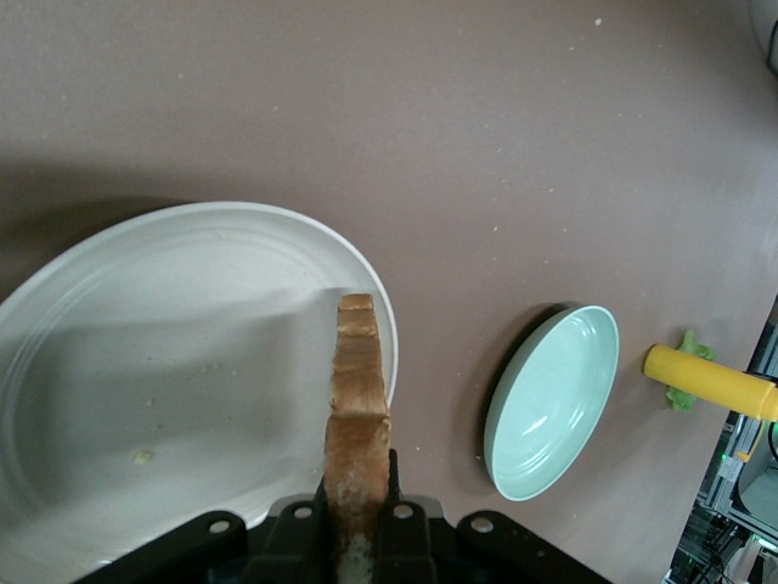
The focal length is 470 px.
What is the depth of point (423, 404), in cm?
35.8
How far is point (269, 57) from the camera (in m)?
0.21
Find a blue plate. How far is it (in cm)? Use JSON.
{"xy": [552, 392], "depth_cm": 47.7}
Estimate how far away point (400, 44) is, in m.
0.25
